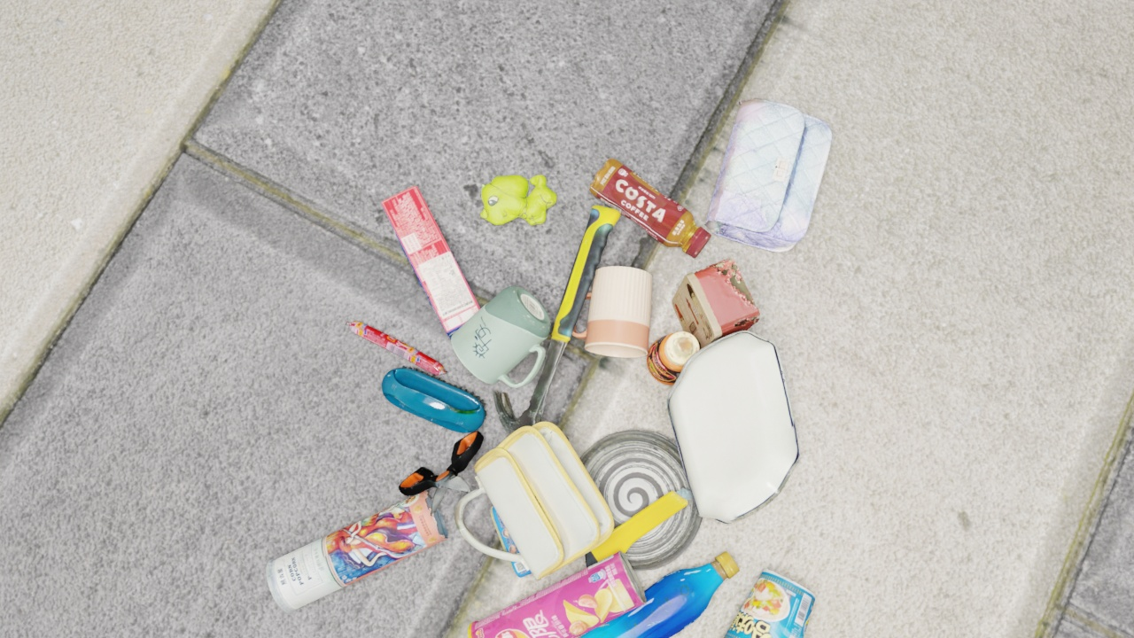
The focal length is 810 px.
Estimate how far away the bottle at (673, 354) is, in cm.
102.6
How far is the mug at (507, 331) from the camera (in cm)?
102.2
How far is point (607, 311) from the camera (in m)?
1.040
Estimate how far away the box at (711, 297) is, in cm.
102.9
